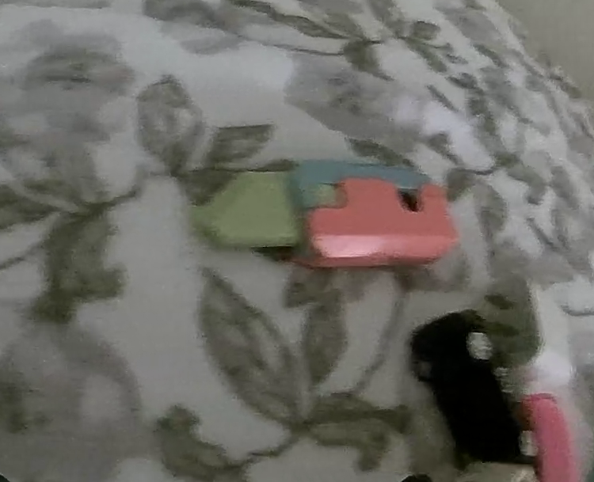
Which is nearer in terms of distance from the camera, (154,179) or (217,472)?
(217,472)

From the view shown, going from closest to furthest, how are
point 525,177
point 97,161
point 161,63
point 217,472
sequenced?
point 217,472 → point 97,161 → point 161,63 → point 525,177

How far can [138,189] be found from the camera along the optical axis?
16.6cm

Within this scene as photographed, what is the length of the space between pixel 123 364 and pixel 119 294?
0.075ft

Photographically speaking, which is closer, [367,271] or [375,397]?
[375,397]

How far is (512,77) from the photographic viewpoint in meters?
0.33

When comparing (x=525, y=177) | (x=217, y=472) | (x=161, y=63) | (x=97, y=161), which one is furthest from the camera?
(x=525, y=177)

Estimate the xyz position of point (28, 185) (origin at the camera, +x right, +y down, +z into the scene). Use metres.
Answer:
(-0.090, -0.023, 0.149)

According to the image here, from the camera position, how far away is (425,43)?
293 millimetres

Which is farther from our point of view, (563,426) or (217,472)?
(563,426)

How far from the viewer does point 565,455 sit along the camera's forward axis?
0.15 m

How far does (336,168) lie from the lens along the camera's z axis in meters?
0.19

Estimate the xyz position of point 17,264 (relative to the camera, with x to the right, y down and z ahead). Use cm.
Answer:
(-8.8, 0.5, 13.7)

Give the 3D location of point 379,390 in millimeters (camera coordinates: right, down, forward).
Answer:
(32, 55, 176)

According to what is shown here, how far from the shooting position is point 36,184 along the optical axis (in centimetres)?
15.0

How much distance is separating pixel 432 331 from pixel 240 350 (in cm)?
7.5

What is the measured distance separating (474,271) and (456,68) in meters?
0.15

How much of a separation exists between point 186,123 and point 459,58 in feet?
0.69

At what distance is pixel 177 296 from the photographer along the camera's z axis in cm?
15.6

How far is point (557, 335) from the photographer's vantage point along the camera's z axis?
0.19 meters

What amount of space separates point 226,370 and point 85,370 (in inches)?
1.80

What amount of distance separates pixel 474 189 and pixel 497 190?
0.068ft

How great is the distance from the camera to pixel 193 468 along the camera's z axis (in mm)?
136
